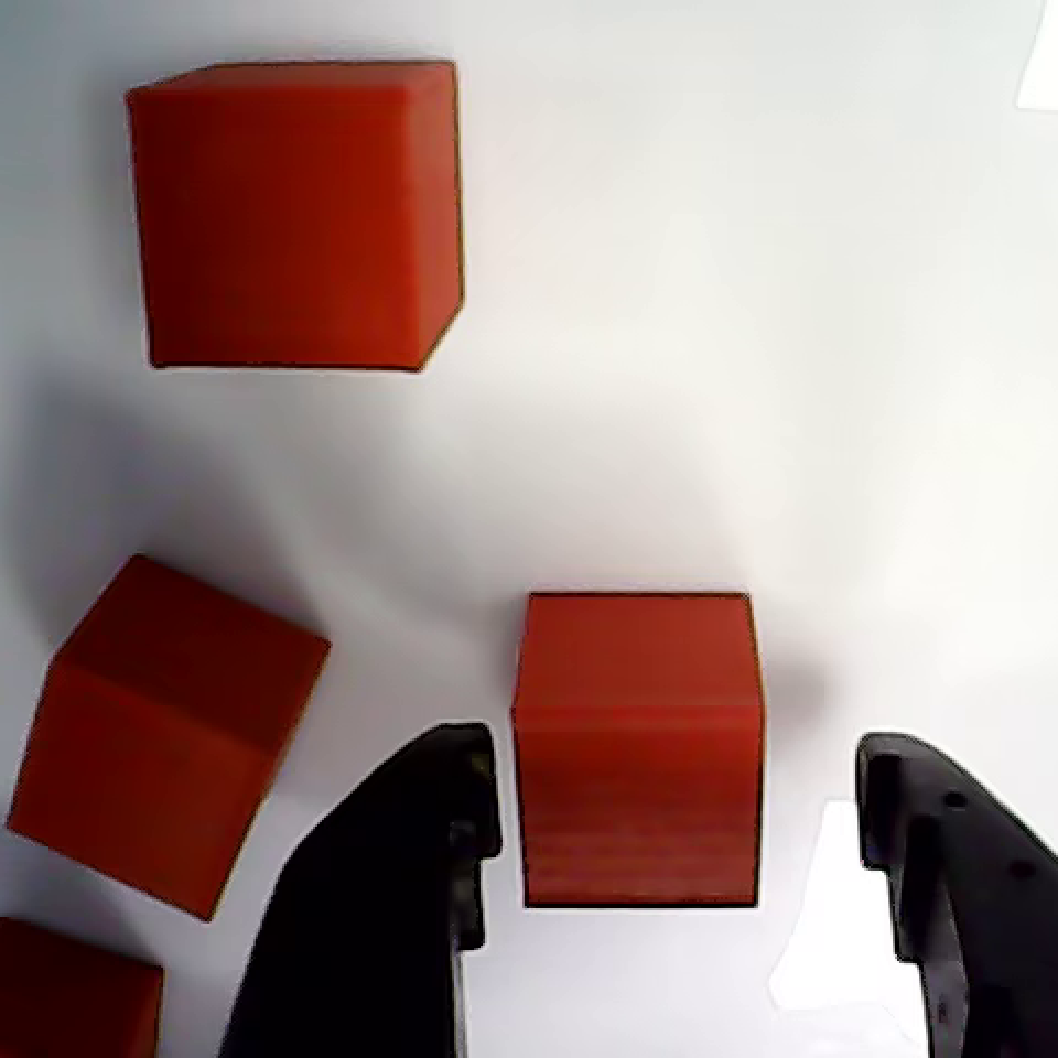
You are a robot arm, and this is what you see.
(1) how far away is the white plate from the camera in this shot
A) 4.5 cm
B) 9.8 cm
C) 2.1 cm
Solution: B
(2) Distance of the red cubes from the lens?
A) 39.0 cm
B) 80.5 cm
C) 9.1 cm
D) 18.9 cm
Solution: C
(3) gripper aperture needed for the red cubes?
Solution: 1.9 cm
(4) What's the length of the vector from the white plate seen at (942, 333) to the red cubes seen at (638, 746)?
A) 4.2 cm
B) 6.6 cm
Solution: A
